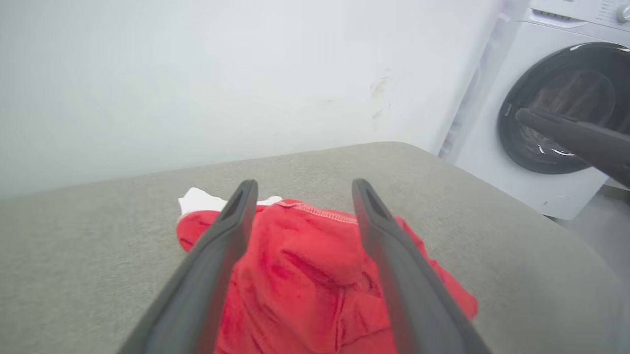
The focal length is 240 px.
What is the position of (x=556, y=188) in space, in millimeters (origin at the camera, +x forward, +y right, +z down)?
(989, 1050, 78)

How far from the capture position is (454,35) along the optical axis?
2.666ft

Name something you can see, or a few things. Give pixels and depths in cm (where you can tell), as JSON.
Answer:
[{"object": "white front-loading washing machine", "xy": [551, 113]}, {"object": "red cloth", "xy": [300, 265], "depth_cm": 17.0}]

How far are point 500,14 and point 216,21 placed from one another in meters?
0.97

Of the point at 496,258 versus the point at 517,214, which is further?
the point at 517,214

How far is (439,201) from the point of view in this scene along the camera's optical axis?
41.5 centimetres

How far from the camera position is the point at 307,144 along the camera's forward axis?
2.348 feet

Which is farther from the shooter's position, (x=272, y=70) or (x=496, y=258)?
(x=272, y=70)

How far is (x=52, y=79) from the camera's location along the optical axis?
0.38 m

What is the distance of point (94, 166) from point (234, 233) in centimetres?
56.3

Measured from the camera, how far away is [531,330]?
241 millimetres

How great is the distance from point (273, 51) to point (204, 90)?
174mm

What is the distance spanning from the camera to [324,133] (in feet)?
2.39

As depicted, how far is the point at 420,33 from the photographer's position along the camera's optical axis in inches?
29.01

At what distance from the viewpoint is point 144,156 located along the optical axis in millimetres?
505

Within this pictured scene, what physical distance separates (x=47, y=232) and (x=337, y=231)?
12.52 inches

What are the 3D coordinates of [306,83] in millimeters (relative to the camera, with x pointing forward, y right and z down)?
(623, -15, -223)

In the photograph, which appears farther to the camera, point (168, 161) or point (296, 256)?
point (168, 161)
